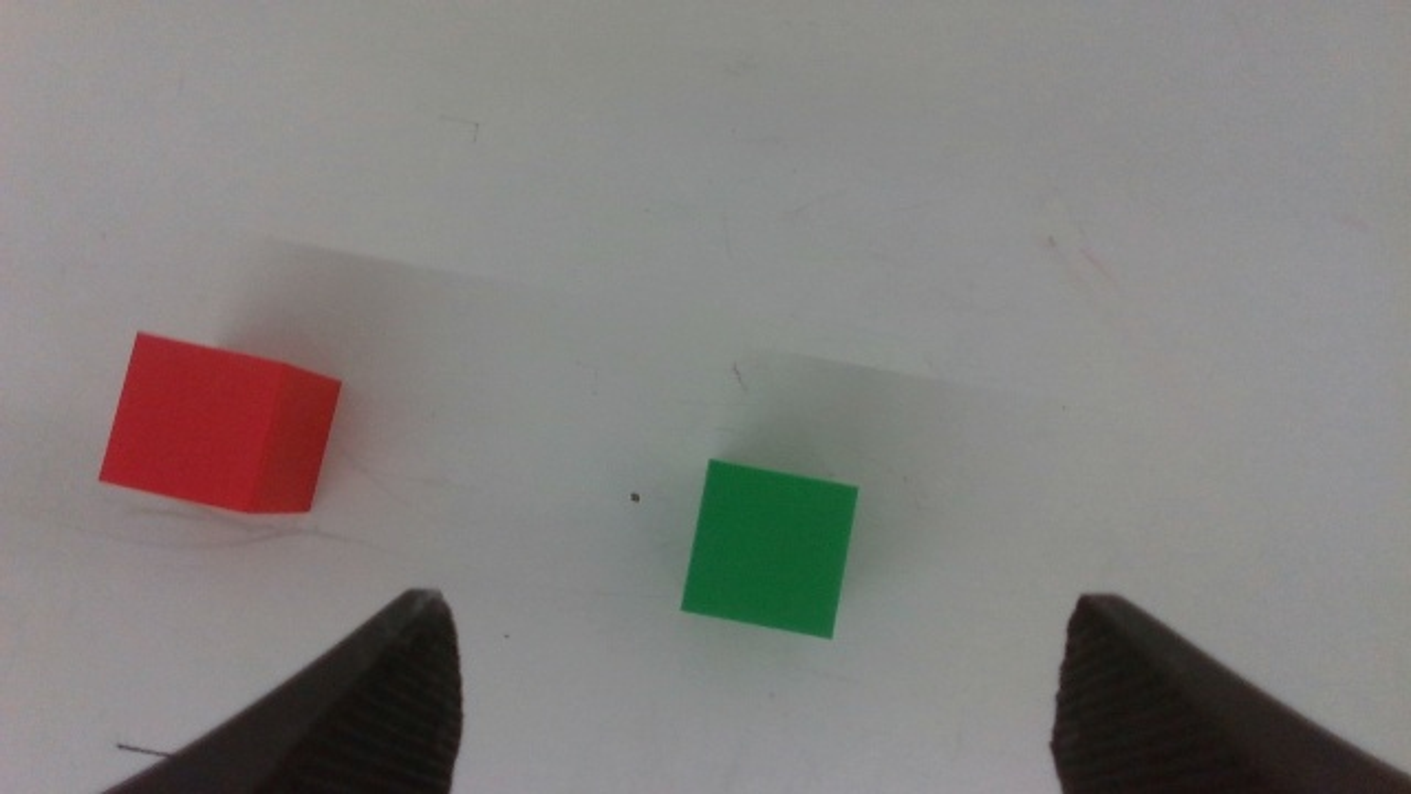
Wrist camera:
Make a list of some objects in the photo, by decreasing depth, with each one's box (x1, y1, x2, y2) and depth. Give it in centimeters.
- green cube: [681, 461, 858, 637], 32.1 cm
- red cube: [99, 333, 340, 512], 30.6 cm

